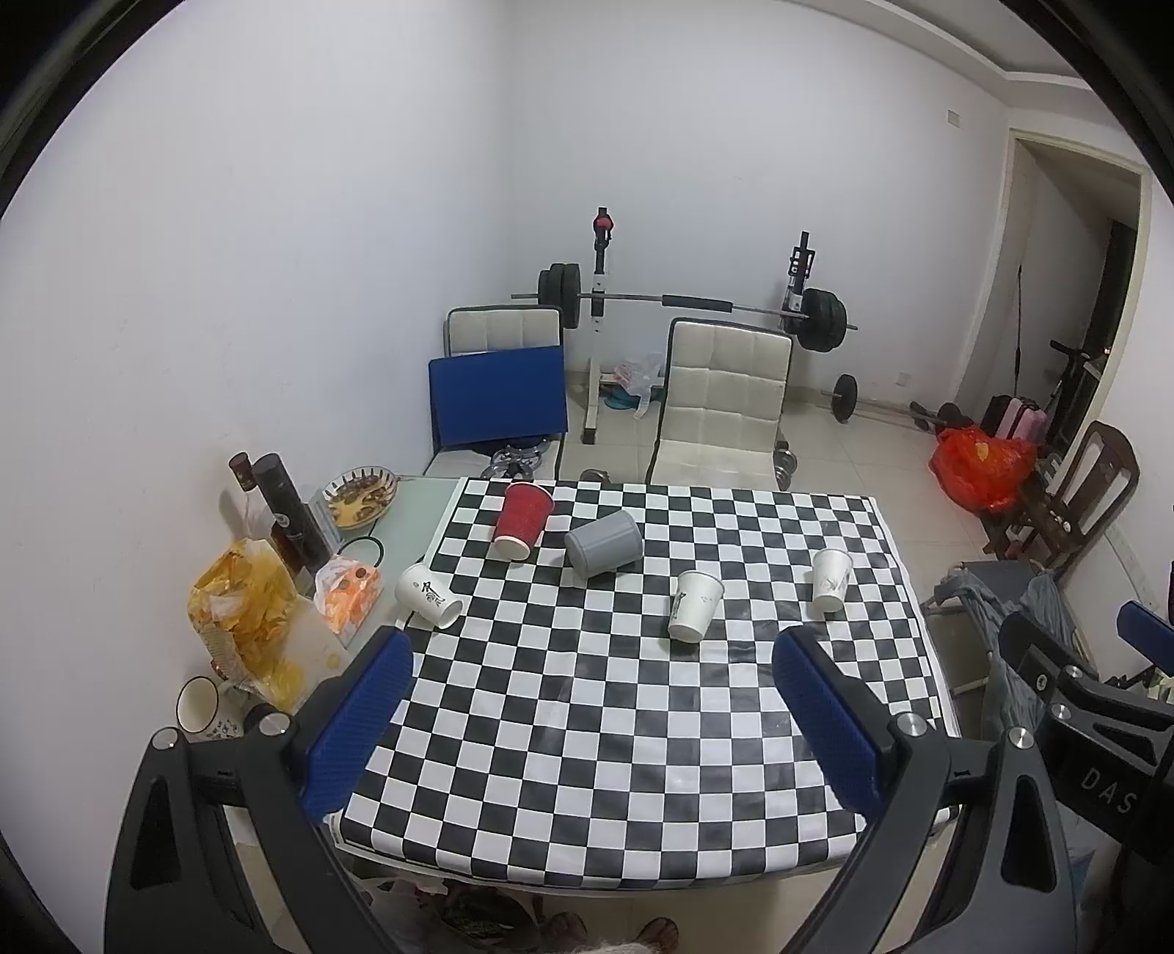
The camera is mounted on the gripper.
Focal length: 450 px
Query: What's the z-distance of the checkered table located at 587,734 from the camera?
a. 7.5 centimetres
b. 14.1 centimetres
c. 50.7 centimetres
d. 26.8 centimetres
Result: c.
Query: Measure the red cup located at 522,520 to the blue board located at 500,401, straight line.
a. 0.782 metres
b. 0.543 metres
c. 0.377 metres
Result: a.
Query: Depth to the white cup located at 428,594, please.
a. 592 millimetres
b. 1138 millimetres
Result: a.
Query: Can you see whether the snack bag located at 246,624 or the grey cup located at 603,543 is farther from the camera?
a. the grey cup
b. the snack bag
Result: a.
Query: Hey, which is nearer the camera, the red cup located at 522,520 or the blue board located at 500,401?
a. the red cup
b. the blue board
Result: a.
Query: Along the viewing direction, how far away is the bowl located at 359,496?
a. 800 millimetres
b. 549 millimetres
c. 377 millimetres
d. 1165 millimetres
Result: a.
